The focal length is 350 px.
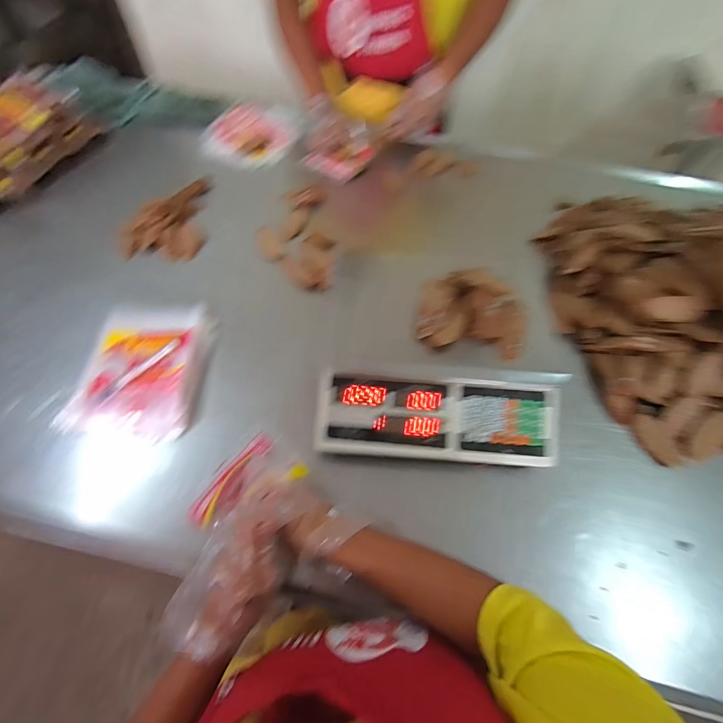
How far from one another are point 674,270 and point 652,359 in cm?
15.6

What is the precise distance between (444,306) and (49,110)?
100.4 cm

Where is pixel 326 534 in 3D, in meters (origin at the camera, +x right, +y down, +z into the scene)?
(-0.037, 0.183, 0.368)

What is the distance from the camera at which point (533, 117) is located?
1.792 metres

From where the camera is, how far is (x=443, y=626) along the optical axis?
307mm

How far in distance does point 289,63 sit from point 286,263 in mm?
727

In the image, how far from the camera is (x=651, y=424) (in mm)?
548

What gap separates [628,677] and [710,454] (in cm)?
46.5

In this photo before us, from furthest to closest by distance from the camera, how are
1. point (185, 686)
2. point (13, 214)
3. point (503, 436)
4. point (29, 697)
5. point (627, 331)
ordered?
point (29, 697) > point (13, 214) > point (627, 331) > point (503, 436) > point (185, 686)

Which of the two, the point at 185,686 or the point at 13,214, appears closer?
the point at 185,686

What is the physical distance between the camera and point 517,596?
293 mm

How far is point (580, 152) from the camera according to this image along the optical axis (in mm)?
1723

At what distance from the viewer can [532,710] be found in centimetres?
22.4

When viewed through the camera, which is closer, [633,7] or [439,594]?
[439,594]

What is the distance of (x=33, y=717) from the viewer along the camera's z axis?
972 mm

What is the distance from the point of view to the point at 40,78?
3.102ft

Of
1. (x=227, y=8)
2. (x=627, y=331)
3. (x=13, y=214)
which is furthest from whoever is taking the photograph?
(x=227, y=8)

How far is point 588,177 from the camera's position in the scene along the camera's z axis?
96.7 cm

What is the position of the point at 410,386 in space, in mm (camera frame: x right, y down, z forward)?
(67, 34, 473)

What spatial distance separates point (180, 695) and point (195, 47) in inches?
101.77

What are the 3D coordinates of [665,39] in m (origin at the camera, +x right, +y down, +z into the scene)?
(1.165, -1.236, 1.331)

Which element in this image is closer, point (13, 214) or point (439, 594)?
point (439, 594)

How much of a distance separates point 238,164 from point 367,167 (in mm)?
325
